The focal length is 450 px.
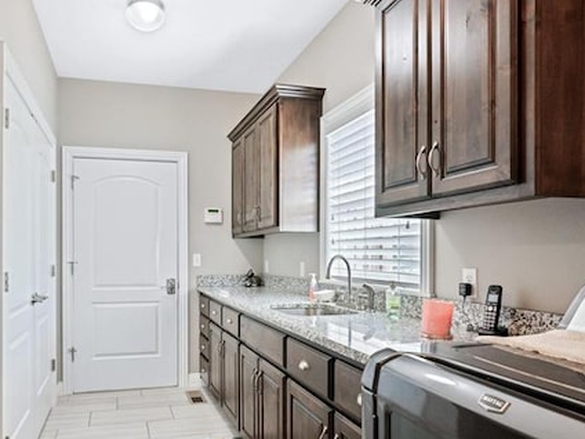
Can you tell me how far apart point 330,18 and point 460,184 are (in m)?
2.01

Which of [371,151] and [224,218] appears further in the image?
[224,218]

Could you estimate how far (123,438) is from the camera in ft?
9.02

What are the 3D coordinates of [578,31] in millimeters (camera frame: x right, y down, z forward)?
(744, -491, 1323)

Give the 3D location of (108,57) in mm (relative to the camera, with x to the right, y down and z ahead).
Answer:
(-1446, -1265, 3427)

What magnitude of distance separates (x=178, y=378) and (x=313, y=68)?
2.85 m

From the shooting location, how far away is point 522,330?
1575 millimetres

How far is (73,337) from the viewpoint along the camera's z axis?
143 inches

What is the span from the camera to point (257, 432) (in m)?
2.32

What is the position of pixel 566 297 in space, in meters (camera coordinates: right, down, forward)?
(0.83, 0.24, 1.48)

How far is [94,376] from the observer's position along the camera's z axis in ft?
12.0

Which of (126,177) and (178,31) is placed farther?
(126,177)

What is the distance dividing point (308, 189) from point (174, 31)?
1.42 metres

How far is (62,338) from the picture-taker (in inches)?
141

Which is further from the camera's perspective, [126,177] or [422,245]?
[126,177]

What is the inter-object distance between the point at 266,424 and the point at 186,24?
252cm

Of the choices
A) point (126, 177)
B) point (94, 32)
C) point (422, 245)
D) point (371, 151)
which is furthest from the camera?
point (126, 177)

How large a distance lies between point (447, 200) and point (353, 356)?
0.59 m

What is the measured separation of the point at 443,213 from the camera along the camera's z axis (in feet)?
6.59

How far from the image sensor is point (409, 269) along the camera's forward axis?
2265mm

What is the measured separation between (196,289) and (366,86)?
7.75 feet

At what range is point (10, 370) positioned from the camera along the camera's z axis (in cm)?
204

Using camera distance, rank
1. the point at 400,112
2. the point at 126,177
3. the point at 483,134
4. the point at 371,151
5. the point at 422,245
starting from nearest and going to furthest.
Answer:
the point at 483,134 → the point at 400,112 → the point at 422,245 → the point at 371,151 → the point at 126,177
